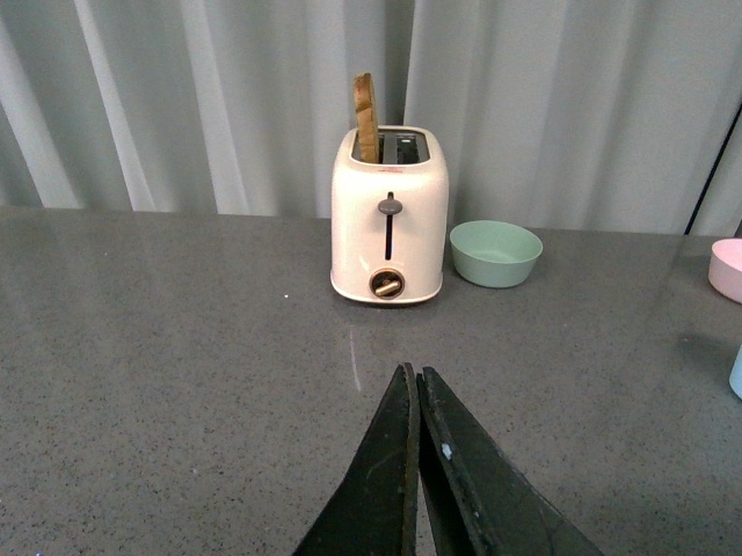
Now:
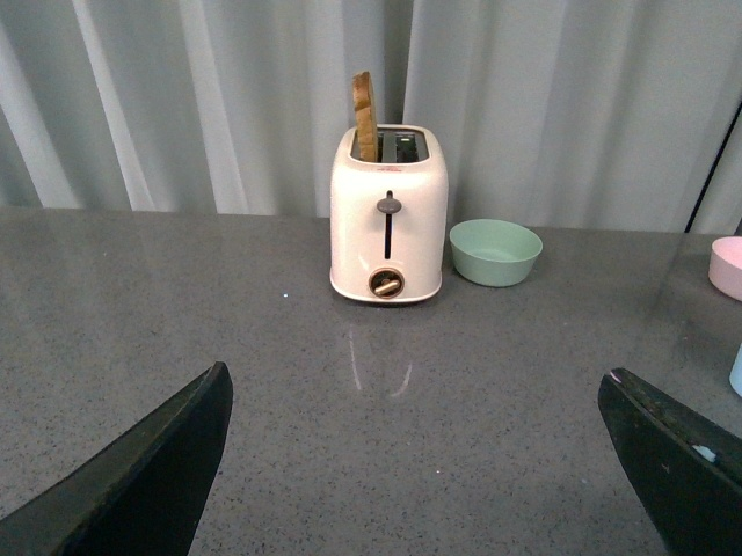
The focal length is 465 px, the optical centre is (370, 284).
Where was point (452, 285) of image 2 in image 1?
[453, 286]
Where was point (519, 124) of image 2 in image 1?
[520, 126]
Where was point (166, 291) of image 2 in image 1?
[167, 291]
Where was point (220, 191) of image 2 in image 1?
[221, 192]
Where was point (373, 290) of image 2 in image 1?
[374, 290]
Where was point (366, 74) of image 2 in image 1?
[368, 75]
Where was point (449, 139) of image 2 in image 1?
[449, 140]
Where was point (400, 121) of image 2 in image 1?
[401, 122]
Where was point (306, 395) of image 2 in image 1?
[307, 395]
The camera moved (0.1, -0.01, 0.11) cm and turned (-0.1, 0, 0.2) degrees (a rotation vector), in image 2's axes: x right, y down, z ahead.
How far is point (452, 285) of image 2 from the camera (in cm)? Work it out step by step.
Same point in image 1: (453, 286)
Lens distortion: small
Corrected for the turn = (453, 286) rotated by (0.1, 0, -0.2) degrees = (453, 285)
Shift in x = 453 − 452 = 1 px, too small to triangulate
Estimated depth ≈ 59.9 cm
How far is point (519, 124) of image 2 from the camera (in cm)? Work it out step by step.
Same point in image 1: (520, 126)
Lens distortion: small
Corrected for the turn = (520, 126) rotated by (0.1, 0, -0.2) degrees = (520, 125)
Shift in x = 520 − 519 = 1 px, too small to triangulate
Estimated depth ≈ 66.8 cm
